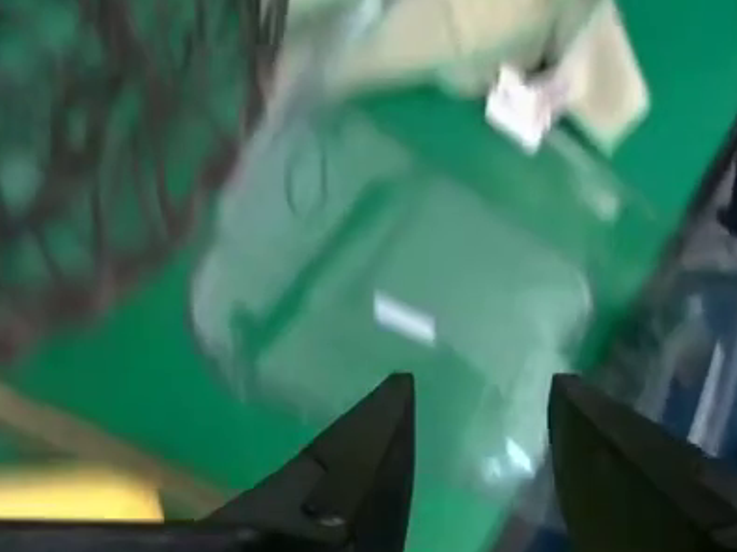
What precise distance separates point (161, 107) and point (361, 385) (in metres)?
0.169

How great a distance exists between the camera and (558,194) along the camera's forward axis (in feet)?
1.282

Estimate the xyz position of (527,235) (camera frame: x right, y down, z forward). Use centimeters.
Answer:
(10.1, -2.5, 37.8)

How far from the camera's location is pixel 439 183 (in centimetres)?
35.5

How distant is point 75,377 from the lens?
0.273m

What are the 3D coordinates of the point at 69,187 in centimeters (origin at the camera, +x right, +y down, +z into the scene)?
(-12.9, -3.8, 27.0)

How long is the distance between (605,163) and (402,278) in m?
0.179

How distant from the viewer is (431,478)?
34.1 cm

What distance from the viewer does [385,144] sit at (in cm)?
34.2

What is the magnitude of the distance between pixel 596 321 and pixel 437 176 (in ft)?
0.490

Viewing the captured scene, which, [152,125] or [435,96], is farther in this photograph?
[435,96]

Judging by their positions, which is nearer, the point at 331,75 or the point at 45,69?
the point at 45,69

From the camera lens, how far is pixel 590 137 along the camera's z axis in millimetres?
405

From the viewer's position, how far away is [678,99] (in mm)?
443

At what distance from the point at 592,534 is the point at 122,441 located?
0.821 feet

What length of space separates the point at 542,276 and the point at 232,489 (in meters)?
0.222

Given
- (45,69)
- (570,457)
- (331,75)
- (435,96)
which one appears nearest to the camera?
(570,457)

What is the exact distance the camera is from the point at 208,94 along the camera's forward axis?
0.925ft

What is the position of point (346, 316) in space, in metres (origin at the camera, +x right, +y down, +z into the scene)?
(-0.011, 0.022, 0.327)

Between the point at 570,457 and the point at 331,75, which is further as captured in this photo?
the point at 331,75

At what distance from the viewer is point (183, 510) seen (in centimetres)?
28.3

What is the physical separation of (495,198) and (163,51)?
200mm

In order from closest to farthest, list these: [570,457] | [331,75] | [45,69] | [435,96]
[570,457] → [45,69] → [331,75] → [435,96]
